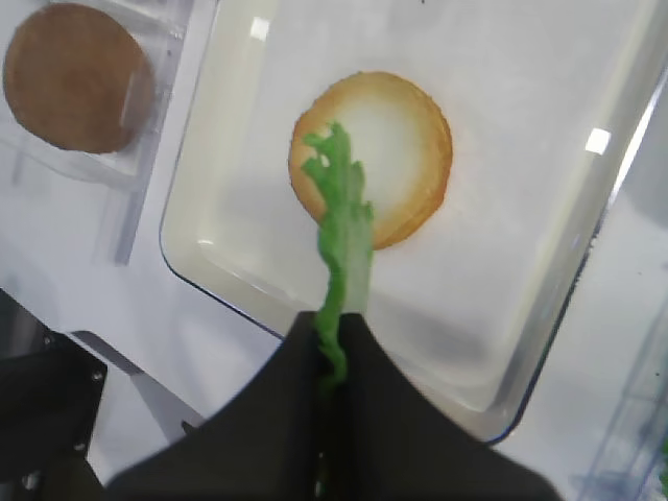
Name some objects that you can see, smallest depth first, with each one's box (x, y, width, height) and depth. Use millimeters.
- clear plastic container: [579, 300, 89, 201], 234 mm
- white tray: [162, 0, 506, 439], 248 mm
- round bread bun: [289, 72, 164, 177], 267 mm
- round bread bun: [3, 3, 151, 150], 333 mm
- clear plastic container: [0, 0, 192, 191], 386 mm

